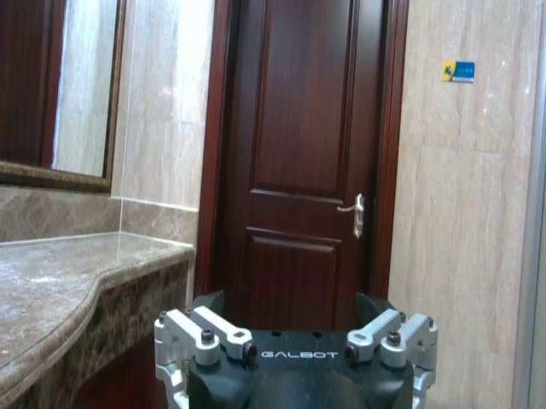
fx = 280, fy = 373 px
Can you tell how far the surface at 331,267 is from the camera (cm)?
About 127.9 centimetres from the camera.
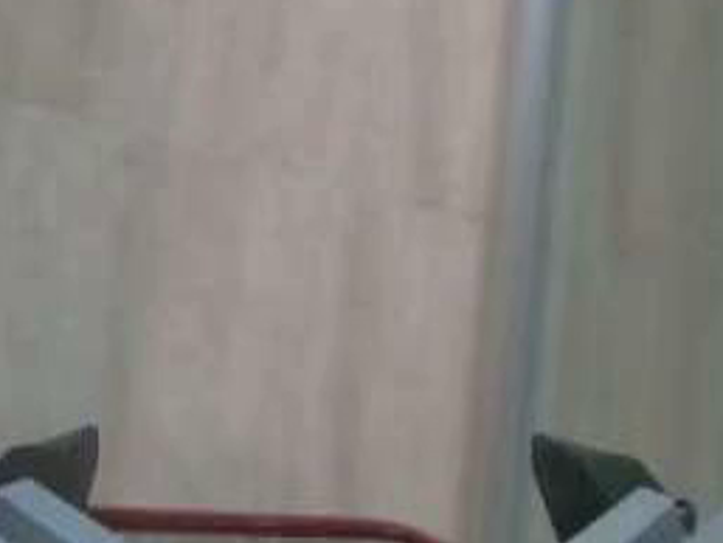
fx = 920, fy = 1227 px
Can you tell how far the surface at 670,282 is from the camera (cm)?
About 103.8 centimetres from the camera.
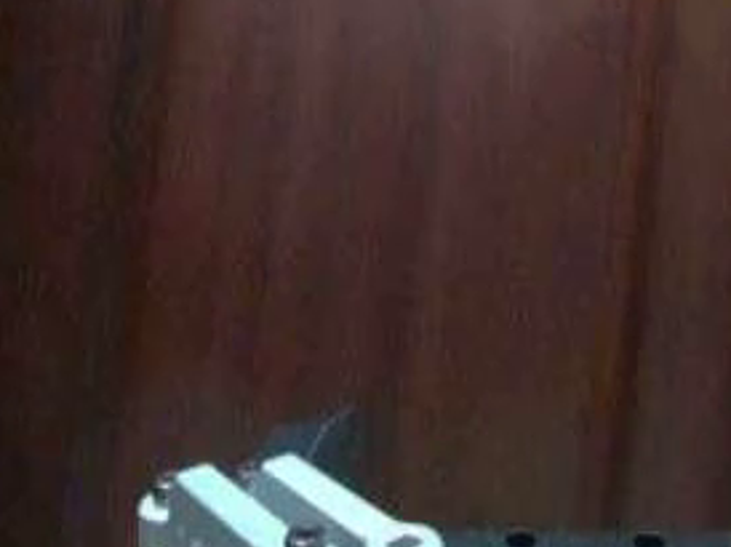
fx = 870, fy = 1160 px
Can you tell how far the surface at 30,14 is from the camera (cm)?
About 70.5 centimetres from the camera.
